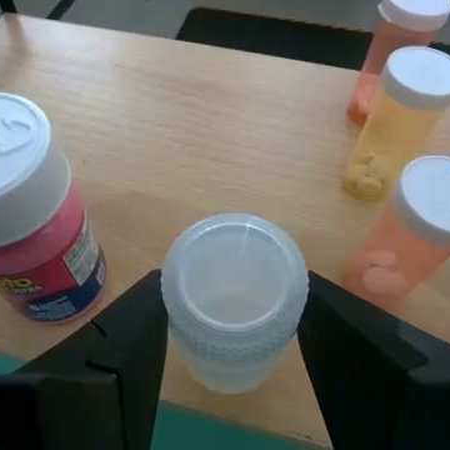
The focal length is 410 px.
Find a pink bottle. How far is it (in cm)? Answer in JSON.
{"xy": [414, 25], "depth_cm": 15.7}
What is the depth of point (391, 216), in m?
0.12
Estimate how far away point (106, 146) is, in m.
0.20
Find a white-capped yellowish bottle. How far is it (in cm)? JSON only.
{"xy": [423, 79], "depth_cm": 13.2}
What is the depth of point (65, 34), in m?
0.25
